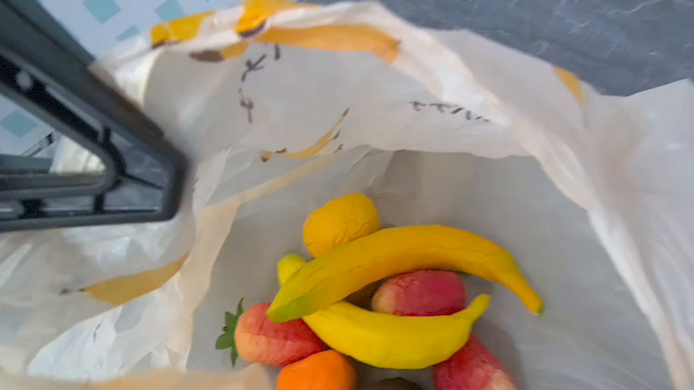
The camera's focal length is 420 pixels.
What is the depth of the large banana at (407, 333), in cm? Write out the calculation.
True size: about 10.4 cm
Edges: (319, 337), (470, 331)
Size in pixels = sqrt((470 - 319)^2 + (337 - 331)^2) = 151 px
Depth = focal length * true size / size in pixels = 420 * 10.4 / 151 = 28.9 cm
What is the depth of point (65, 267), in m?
0.10
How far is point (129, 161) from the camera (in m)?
0.09
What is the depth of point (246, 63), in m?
0.09
